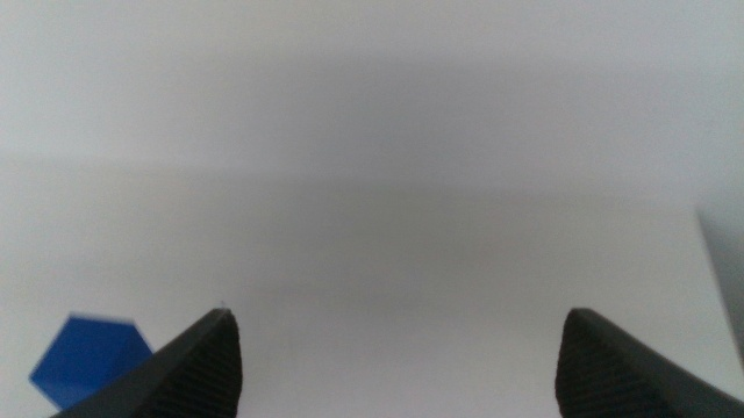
In the gripper's forward direction, the gap from the tips to the blue cube measures 0.20 m.
